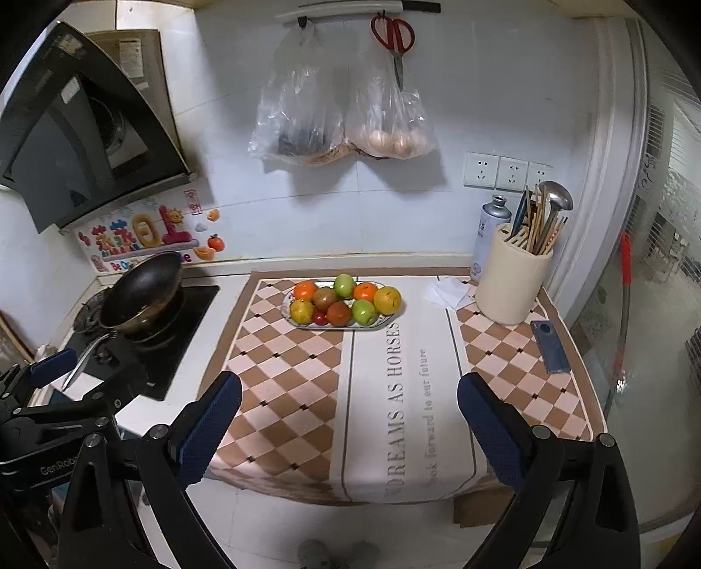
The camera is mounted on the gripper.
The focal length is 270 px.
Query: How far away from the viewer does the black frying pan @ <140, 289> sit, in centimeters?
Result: 67.7 centimeters
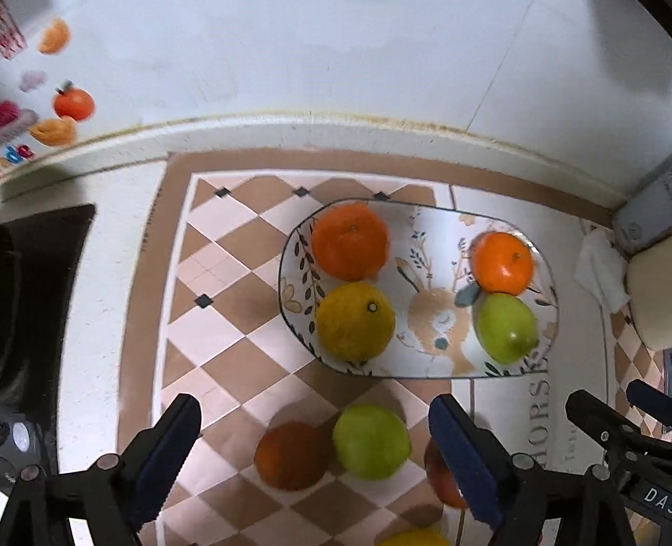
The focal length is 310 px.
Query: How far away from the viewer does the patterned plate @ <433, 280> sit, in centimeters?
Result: 28.4 centimeters
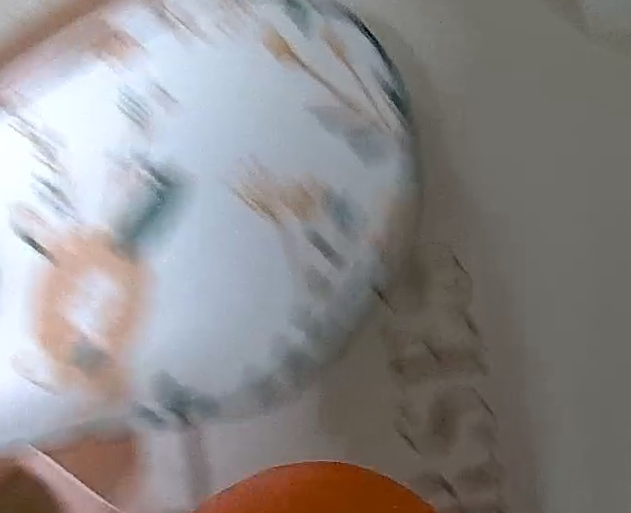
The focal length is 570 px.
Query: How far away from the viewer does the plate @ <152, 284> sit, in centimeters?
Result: 20.1 centimeters
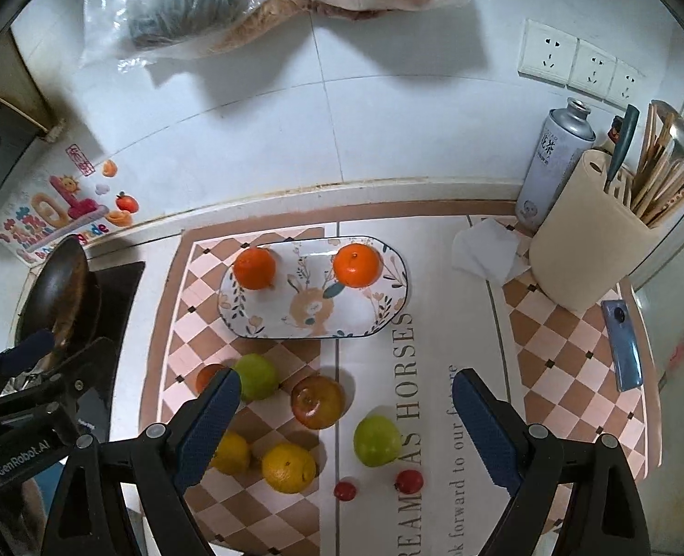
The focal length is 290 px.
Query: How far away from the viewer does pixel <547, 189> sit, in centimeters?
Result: 34.6 centimeters
